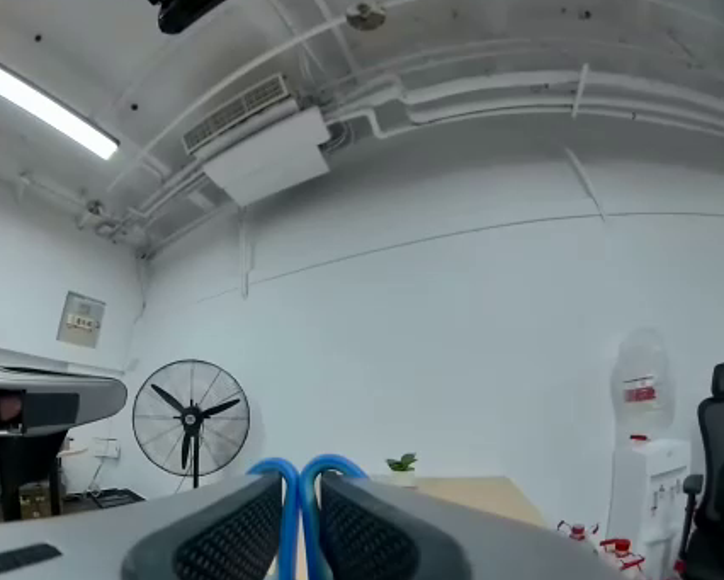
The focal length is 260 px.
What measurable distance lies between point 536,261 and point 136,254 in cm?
369.3

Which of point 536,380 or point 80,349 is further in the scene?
point 80,349

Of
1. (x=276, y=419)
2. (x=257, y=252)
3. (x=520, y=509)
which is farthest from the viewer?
(x=257, y=252)

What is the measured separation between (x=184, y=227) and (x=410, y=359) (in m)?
2.526

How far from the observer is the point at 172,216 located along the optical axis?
224.4cm

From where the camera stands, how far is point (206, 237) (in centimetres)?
233.6

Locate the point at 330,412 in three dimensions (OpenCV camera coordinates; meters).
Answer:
(-0.160, 0.681, 1.319)

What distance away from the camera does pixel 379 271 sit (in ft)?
5.317

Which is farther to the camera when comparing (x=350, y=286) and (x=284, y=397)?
(x=350, y=286)

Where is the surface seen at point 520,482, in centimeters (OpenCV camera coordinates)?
(80.6, 84.3, 94.6)

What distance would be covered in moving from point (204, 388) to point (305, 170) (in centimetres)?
166.3

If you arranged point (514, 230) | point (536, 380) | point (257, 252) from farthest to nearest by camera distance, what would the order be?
point (257, 252) → point (514, 230) → point (536, 380)

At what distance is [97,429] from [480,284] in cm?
337.0

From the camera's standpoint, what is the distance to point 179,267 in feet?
7.471

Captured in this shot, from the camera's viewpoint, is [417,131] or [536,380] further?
[417,131]

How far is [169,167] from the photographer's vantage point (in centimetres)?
179.5

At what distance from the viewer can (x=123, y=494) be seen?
1.265 m

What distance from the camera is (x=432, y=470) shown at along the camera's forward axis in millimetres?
1070

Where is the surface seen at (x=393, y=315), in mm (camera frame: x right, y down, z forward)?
(181, 142, 1477)

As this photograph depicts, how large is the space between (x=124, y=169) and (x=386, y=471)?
280.7 centimetres

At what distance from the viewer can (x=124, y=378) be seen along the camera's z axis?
1.906 m

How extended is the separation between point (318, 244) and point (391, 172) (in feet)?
2.564

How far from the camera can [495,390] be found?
117.3 centimetres
